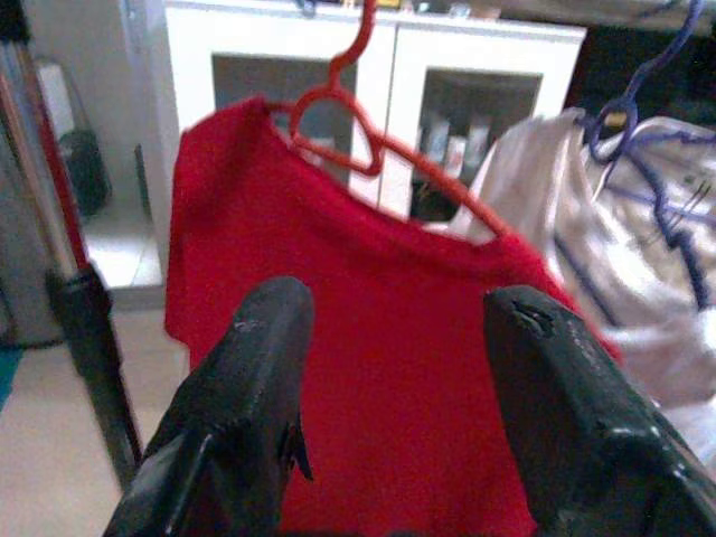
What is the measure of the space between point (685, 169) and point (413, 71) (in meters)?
0.512

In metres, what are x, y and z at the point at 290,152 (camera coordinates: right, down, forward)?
(-0.041, -0.069, 0.268)

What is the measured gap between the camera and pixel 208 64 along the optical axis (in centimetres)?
69.2

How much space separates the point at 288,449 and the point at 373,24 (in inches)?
7.31

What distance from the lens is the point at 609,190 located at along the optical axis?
413 millimetres

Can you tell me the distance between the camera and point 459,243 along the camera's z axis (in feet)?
0.663

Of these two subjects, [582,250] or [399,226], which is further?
[582,250]

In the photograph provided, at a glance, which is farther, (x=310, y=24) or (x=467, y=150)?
(x=467, y=150)

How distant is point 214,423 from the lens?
5.9 centimetres

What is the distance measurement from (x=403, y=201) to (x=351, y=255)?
673 mm

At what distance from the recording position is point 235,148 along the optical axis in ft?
0.974

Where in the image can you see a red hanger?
[368,145]

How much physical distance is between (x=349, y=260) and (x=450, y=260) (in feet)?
0.209

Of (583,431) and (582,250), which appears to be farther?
(582,250)

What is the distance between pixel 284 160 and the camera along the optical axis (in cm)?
27.1

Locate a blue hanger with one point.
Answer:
[639,81]

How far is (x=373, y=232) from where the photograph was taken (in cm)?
23.5

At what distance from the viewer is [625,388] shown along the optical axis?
63 mm

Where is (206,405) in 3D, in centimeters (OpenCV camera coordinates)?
(-2.1, 1.8, 6.2)
